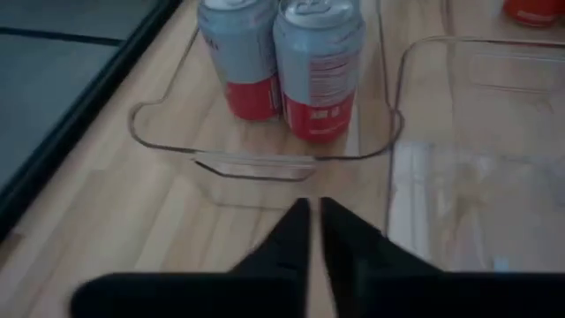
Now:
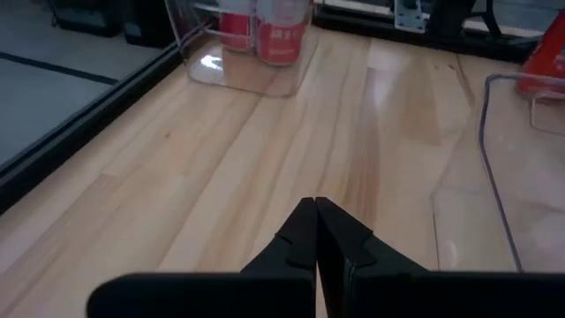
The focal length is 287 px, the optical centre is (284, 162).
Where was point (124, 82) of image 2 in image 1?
[99, 74]
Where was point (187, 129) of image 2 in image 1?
[161, 114]
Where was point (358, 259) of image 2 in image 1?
on the gripper
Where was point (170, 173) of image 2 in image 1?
[149, 160]
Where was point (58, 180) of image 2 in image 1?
[60, 178]
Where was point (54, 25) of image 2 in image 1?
out of view
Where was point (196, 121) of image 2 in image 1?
[168, 104]
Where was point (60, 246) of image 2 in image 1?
[70, 234]
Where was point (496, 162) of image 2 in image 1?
[463, 108]
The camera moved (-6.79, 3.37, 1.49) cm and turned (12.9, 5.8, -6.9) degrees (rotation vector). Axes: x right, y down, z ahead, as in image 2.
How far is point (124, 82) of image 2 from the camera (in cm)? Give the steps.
Match in image 1: (99, 74)
Lens distortion: small
Corrected for the turn = (99, 74) rotated by (-12.9, -5.8, 6.9) degrees = (75, 114)
Shift in x = 75 - 124 = -49 px
Pixels from centre = 75 - 284 = -209 px
Depth = (focal length * move right - pixels from centre * move ahead) / shift = (287 * (-6.79) - (-209) * 1.49) / (-49) = (-1948.73 - (-311.41)) / (-49) = -1637.32 / (-49) = 33.4 cm
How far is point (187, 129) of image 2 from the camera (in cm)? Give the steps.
Match in image 1: (161, 114)
Lens distortion: small
Corrected for the turn = (161, 114) rotated by (-12.9, -5.8, 6.9) degrees = (131, 162)
Shift in x = 131 - 187 = -56 px
Pixels from centre = 131 - 284 = -153 px
Depth = (focal length * move right - pixels from centre * move ahead) / shift = (287 * (-6.79) - (-153) * 1.49) / (-56) = (-1948.73 - (-227.97)) / (-56) = -1720.76 / (-56) = 30.7 cm
